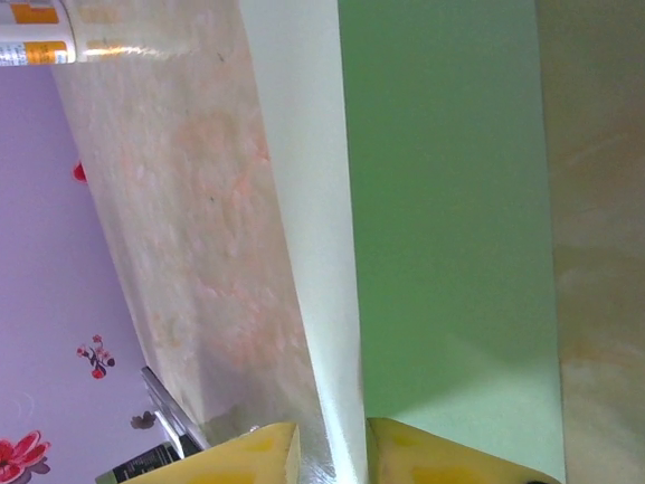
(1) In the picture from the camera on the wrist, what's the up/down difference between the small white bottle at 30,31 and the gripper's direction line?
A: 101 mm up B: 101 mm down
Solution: A
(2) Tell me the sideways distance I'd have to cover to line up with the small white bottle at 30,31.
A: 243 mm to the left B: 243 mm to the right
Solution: A
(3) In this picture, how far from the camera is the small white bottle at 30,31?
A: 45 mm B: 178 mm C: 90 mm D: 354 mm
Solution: D
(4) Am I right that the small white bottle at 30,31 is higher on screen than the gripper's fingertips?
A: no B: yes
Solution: B
